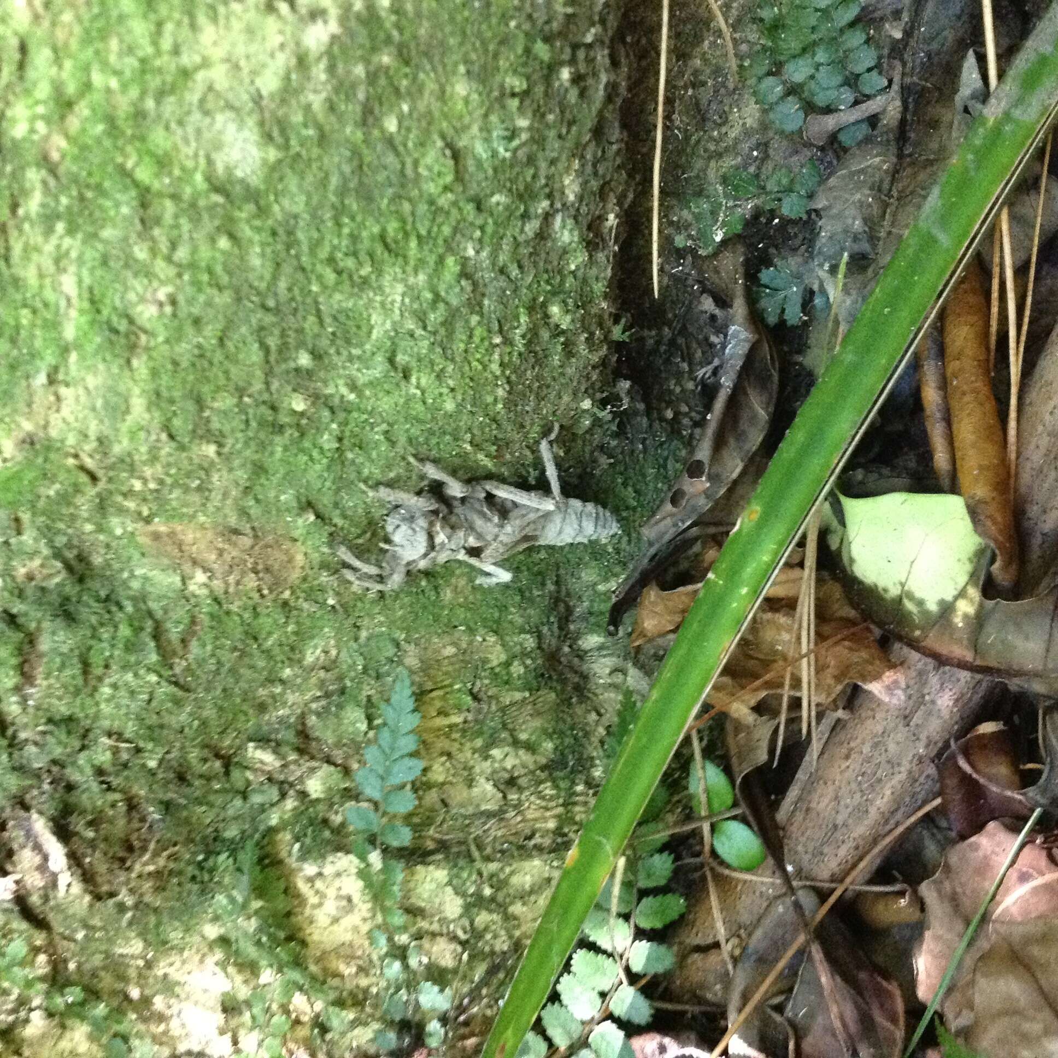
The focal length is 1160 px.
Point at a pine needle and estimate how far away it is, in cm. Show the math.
Pixel: (708, 854)
Edges: (693, 731), (729, 975)
Apparent size = √((729 − 693)² + (975 − 731)²) = 247 px
Real size ≈ 4.1 cm
Depth = focal length × real size / apparent size = 1160 × 4.1 / 247 = 19.3 cm
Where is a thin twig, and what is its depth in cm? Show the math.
Pixel: (1025, 332)
Edges: (1012, 497), (1047, 135)
Apparent size = √((1047 − 1012)² + (497 − 135)²) = 364 px
Real size ≈ 5.2 cm
Depth = focal length × real size / apparent size = 1160 × 5.2 / 364 = 16.6 cm
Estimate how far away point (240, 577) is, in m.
0.176
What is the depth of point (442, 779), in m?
0.192
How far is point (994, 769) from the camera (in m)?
0.177
